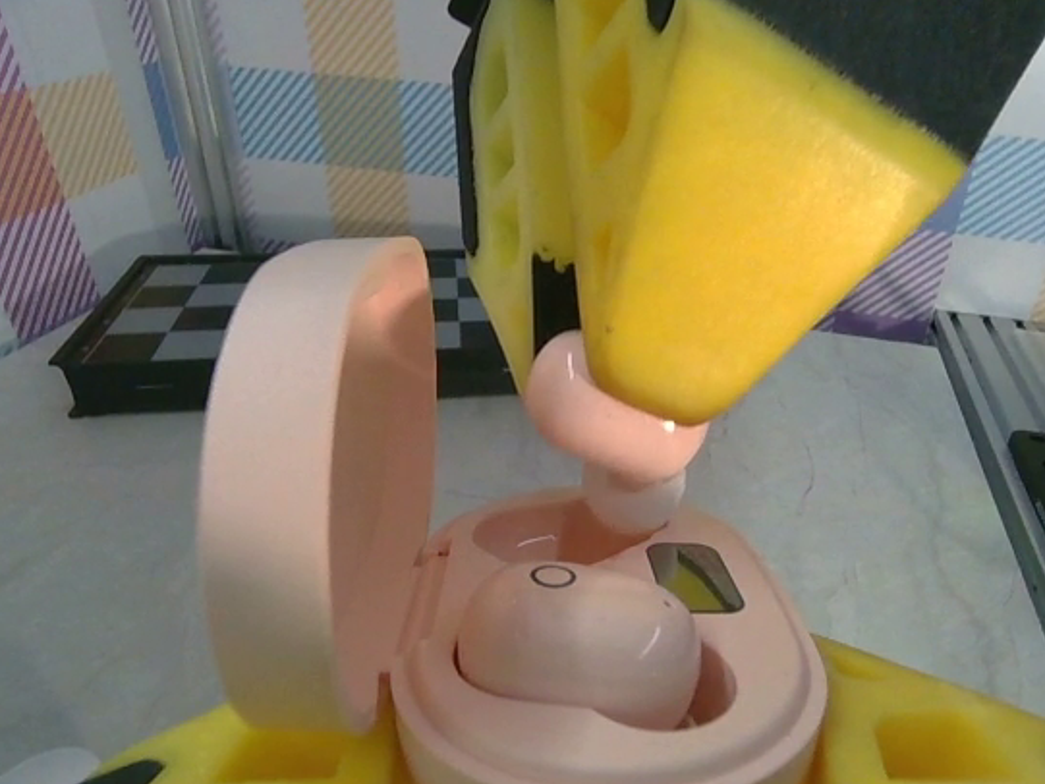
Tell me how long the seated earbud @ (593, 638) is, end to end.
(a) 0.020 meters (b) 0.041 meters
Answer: (a)
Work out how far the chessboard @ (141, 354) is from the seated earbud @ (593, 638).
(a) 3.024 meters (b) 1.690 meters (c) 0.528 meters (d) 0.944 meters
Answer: (c)
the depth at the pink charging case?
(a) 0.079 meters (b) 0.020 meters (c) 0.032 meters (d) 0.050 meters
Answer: (d)
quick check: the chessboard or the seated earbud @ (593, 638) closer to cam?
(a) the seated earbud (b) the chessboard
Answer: (a)
